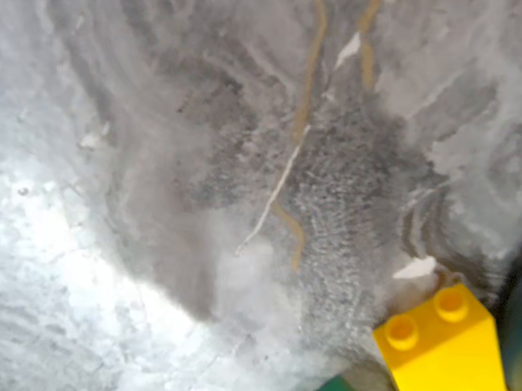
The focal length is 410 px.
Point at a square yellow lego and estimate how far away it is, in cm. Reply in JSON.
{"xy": [440, 346], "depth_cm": 11.5}
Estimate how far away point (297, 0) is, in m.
0.08
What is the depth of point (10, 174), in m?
0.08
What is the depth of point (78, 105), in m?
0.08
